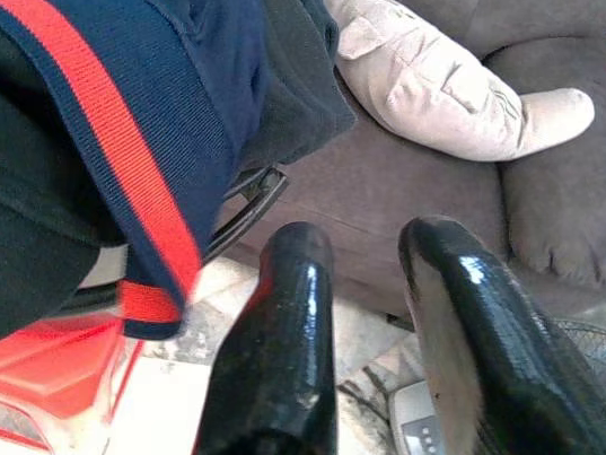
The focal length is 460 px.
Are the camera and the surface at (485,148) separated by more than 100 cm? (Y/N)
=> N
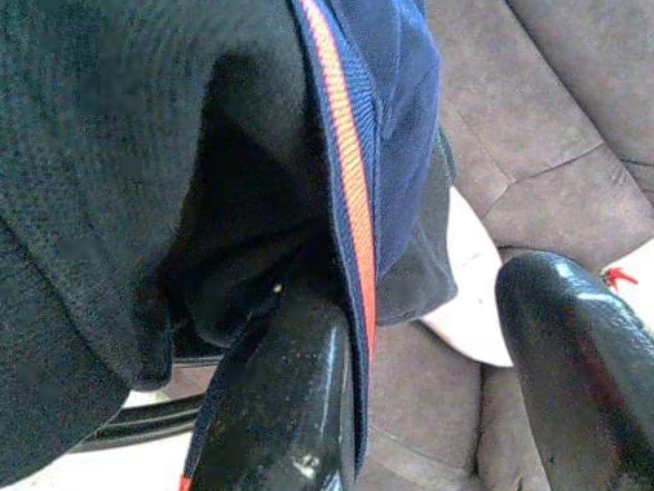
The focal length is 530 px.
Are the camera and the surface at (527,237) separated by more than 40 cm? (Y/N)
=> Y
